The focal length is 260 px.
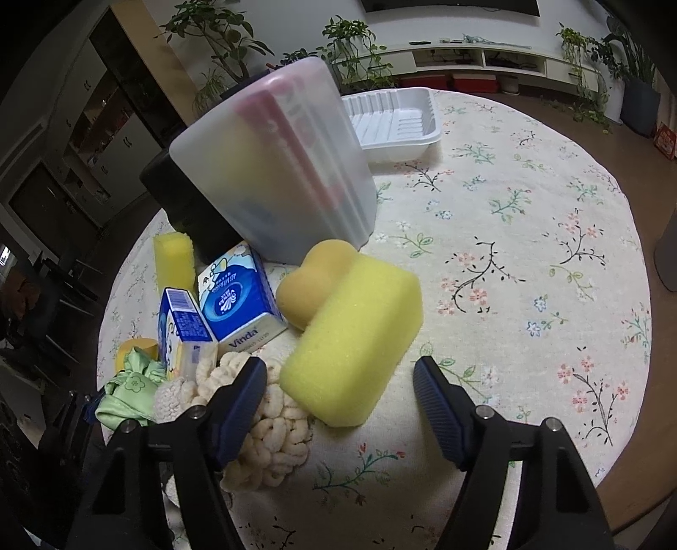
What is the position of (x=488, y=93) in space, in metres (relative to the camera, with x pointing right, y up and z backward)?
(1.052, 1.407, -1.185)

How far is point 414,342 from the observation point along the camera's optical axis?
0.430 feet

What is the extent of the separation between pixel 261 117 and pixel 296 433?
15.4cm

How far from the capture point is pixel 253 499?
0.350 feet

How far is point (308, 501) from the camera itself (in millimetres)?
101

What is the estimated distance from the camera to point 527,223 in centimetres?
14.2

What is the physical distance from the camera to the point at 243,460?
0.304 ft

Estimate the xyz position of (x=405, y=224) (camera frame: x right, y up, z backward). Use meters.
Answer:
(0.047, 0.049, -0.177)

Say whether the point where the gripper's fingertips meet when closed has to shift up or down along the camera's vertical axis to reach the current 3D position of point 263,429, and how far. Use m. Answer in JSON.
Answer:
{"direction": "down", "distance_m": 0.025}

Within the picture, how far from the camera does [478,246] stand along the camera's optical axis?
0.15 meters

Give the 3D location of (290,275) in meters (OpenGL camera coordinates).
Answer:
(-0.026, 0.010, -0.136)

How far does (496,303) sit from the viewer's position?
0.411ft

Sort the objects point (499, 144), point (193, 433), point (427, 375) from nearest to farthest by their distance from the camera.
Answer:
1. point (193, 433)
2. point (427, 375)
3. point (499, 144)

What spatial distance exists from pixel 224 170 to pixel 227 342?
0.10m

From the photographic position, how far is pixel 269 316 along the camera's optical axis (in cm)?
14.7

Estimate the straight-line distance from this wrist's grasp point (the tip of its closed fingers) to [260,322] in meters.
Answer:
0.05

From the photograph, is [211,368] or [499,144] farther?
[499,144]

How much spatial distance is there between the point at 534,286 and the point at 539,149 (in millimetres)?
179

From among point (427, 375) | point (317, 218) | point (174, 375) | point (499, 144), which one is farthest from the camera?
point (499, 144)

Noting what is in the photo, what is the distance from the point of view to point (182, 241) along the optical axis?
169 mm

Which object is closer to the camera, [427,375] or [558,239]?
[427,375]

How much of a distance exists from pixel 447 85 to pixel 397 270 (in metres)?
2.01

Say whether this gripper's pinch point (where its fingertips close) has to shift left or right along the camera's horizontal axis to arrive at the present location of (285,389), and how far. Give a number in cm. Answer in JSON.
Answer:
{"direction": "left", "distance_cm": 2.1}

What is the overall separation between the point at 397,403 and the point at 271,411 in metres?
0.06

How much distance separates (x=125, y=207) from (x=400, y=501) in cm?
415.8

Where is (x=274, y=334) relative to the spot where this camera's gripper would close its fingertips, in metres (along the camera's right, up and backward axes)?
(-0.042, 0.011, -0.030)

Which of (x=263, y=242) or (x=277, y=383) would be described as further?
(x=263, y=242)
